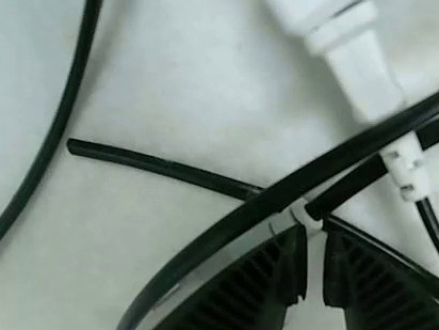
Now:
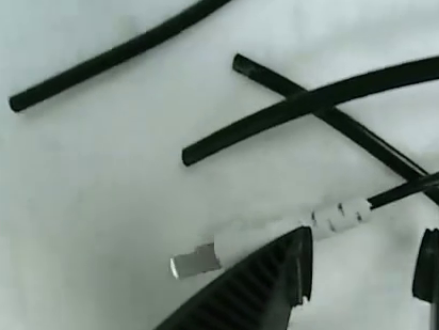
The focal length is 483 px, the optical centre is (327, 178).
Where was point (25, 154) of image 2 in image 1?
out of view
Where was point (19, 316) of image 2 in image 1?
out of view
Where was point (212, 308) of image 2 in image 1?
on the gripper
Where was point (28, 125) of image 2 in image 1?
out of view
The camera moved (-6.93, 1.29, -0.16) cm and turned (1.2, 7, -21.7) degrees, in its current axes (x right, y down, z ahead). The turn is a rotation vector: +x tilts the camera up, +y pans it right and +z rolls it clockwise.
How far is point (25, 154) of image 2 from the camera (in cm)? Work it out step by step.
Match in image 1: out of view, so can't triangulate
Depth ≈ 16.6 cm
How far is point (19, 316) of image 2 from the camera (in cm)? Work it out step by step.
Match in image 1: out of view, so can't triangulate
Depth ≈ 18.1 cm
